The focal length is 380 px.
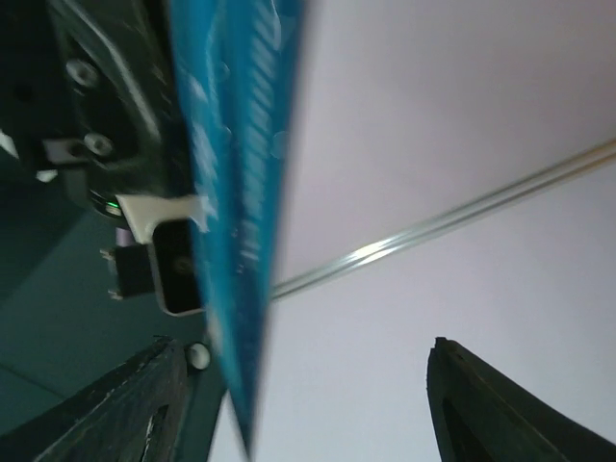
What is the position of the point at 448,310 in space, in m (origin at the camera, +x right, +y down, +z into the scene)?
(0.228, 0.131, 0.598)

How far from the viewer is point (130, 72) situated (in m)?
0.08

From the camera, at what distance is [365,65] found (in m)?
0.57

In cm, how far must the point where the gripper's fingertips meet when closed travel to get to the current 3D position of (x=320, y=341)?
64.0

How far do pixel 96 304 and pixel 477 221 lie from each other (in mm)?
1960

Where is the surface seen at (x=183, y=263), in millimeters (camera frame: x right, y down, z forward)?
(-54, 15, 166)

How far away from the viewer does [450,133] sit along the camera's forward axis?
24.53 inches

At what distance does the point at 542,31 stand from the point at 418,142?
225 mm

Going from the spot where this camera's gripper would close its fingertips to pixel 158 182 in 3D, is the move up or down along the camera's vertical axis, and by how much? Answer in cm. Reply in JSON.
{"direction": "up", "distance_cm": 4.3}

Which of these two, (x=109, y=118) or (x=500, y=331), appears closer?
(x=109, y=118)

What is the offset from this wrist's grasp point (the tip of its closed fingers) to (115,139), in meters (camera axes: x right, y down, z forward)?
(-0.061, -0.062, 0.024)

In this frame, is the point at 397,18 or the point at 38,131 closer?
the point at 38,131

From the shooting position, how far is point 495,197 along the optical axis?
680 millimetres

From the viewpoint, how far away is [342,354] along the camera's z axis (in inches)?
25.79

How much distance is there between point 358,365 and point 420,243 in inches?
10.49

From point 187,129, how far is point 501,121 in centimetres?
65.3

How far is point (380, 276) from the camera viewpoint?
73.8 centimetres

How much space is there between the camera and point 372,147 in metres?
0.65

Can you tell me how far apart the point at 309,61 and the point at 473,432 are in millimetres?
580

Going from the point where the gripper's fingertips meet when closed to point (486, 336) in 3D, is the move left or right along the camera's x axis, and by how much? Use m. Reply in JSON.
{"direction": "right", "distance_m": 0.257}

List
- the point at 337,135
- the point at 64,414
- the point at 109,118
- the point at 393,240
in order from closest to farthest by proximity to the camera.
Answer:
the point at 64,414 → the point at 109,118 → the point at 337,135 → the point at 393,240

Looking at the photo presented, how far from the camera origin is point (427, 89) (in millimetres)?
586

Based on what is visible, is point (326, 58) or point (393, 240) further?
point (393, 240)

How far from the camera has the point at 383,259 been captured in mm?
769

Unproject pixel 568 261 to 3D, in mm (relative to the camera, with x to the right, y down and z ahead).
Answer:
(384, 48, 544)

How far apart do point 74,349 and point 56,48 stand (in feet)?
7.26

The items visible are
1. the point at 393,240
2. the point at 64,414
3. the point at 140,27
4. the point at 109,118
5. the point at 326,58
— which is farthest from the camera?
the point at 393,240
